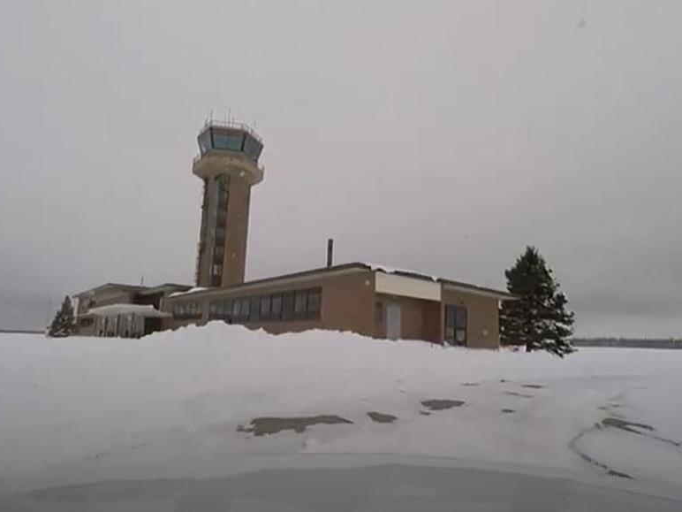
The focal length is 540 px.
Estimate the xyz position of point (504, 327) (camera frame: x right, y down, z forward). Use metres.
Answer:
(10.33, 4.53, 34.87)

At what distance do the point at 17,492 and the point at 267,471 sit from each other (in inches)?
82.1

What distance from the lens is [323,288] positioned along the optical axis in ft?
74.8

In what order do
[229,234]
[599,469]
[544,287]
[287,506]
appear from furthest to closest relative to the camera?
1. [229,234]
2. [544,287]
3. [599,469]
4. [287,506]

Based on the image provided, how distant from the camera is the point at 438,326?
2399cm

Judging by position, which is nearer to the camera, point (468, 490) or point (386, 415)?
point (468, 490)

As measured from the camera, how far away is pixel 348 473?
505cm

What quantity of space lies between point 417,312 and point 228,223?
2605 centimetres

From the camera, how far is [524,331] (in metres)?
34.5

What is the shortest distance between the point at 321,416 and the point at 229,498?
3.42 m

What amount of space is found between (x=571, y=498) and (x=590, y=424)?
354cm

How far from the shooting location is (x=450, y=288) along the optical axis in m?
24.7

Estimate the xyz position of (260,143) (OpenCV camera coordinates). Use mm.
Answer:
(-7494, -10363, 49620)

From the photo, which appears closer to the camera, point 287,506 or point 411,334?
point 287,506

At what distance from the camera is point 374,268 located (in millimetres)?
20810

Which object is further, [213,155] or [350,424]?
[213,155]

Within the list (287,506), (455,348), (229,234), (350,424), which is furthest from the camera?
(229,234)

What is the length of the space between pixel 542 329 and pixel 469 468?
31.0 meters

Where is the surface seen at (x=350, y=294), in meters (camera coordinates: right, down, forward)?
(0.35, 1.55, 21.52)

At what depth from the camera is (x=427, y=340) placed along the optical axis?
2399 centimetres

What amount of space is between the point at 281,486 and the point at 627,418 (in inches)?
241

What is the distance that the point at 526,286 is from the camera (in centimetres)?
3527

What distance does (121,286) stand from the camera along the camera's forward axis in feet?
144
